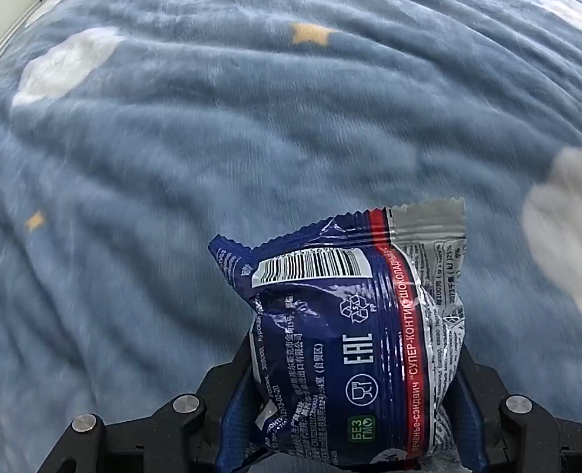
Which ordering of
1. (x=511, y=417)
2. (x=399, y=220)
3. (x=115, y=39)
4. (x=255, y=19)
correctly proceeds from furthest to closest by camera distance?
(x=115, y=39) > (x=255, y=19) > (x=399, y=220) > (x=511, y=417)

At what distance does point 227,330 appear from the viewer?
0.499 ft

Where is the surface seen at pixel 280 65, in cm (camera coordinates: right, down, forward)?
(-0.9, -10.8, 21.1)

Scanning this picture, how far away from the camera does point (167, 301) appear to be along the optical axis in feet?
0.53

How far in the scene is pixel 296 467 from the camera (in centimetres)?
12.6

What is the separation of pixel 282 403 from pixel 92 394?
0.12 metres

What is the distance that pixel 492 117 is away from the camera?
177mm

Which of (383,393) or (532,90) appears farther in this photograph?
(532,90)

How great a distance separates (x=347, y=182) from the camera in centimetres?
17.1

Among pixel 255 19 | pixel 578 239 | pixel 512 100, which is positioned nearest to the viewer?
pixel 578 239

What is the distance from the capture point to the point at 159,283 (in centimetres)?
16.5

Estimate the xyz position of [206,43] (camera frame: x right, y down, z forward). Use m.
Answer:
(-0.068, -0.143, 0.239)

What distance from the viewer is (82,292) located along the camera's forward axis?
0.17m

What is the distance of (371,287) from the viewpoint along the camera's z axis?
8.5 cm

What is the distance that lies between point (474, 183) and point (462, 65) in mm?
94

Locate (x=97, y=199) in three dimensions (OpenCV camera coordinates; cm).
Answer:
(-11.5, -2.2, 19.1)

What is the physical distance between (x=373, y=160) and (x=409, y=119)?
3.5 centimetres

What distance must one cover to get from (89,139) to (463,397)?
0.25 m

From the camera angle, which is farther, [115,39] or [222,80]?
[115,39]

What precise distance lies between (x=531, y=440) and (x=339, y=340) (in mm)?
49

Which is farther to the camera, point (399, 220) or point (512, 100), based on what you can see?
point (512, 100)

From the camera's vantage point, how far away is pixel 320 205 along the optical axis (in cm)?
16.8

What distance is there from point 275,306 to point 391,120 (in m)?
0.14
